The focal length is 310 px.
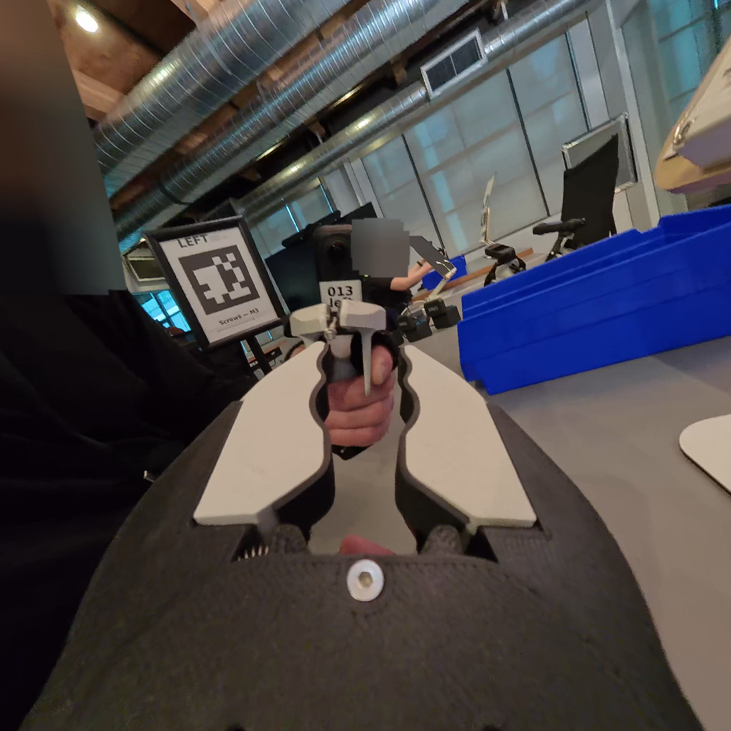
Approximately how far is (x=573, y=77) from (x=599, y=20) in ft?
1.612

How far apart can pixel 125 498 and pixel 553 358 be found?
43.1 cm

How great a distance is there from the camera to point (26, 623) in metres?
0.183

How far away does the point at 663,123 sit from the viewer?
3706mm

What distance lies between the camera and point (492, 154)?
175.85 inches

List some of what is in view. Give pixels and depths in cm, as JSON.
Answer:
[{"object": "screw", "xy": [331, 327], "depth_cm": 15.9}, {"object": "framed marker sign", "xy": [219, 284], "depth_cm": 81.2}]

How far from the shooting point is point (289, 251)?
4202 millimetres

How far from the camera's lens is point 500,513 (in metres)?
0.064

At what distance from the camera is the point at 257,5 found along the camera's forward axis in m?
2.114

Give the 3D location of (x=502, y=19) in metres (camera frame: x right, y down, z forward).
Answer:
(1.636, -4.124, 3.657)

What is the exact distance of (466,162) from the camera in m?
4.565

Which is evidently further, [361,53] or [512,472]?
[361,53]

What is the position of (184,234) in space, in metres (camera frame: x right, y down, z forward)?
(-0.452, -0.328, 0.767)

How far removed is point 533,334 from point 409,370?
0.275 m

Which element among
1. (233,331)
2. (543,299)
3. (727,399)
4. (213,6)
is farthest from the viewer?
(213,6)

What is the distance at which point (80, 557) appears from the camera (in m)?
0.213

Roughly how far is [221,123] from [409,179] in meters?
2.666

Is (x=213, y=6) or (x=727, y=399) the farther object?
(x=213, y=6)
